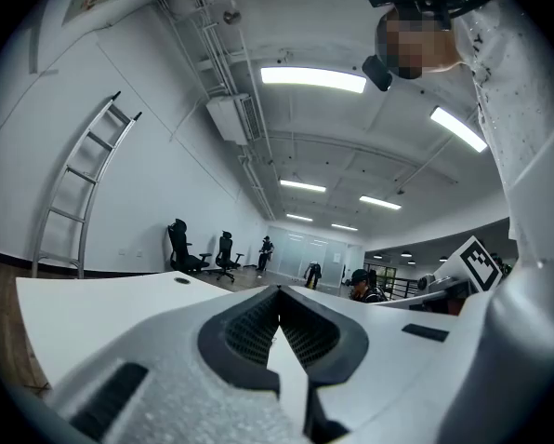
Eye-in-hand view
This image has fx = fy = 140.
need distance point (364,147) to point (343,129)
(in metres)
Around 0.61 meters.

Along the viewing direction, how far away is point (363,266) in metres?
Around 5.70 meters.

Along the viewing direction, how far away is point (289,239) in metres?
Around 6.22 meters.

does point (364,147) sit closer to the lens than point (272,237) does
Yes.

